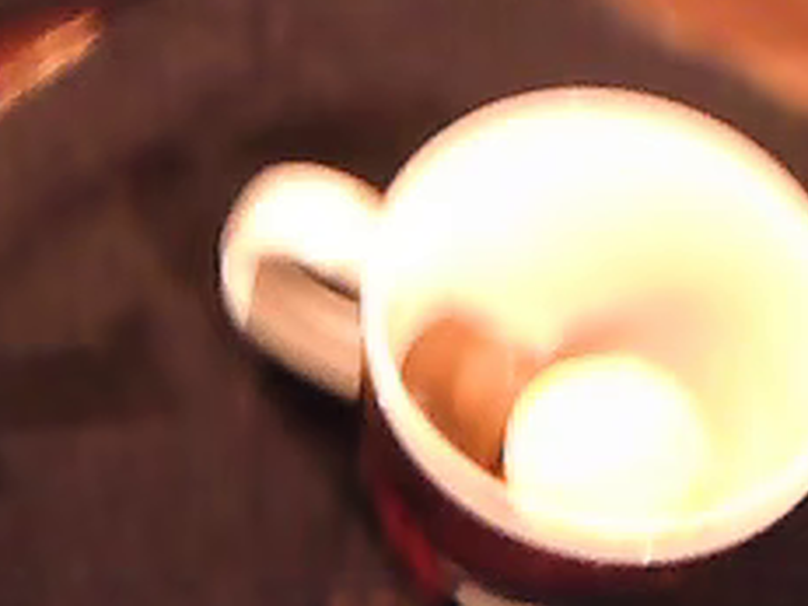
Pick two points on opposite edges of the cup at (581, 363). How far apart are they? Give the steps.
Actual size ≈ 8.3 cm
Opposite edges: (448, 127), (694, 563)
Apparent size = √((694 - 448)² + (563 - 127)²) = 501 px
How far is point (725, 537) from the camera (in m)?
0.246
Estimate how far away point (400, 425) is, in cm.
25.0
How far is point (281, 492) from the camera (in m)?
0.323
